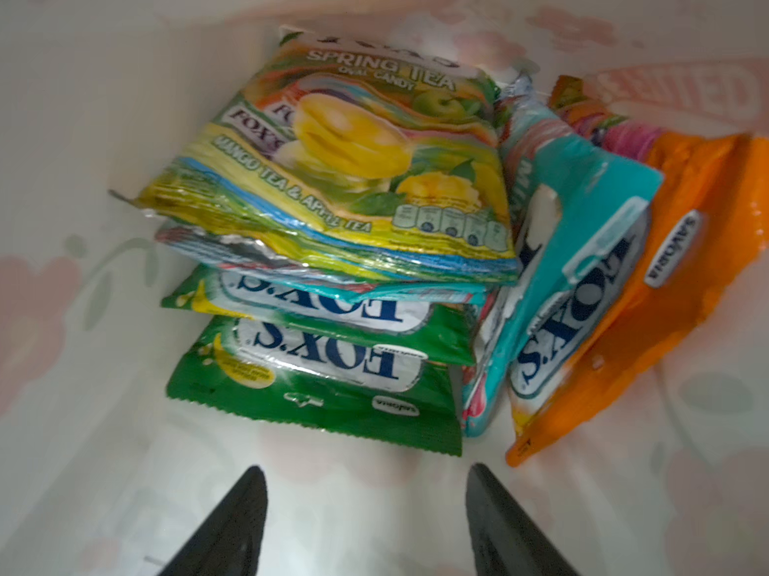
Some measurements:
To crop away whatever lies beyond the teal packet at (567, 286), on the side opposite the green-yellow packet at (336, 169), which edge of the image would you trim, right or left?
right
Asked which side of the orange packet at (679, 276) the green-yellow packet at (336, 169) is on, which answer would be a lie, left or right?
right
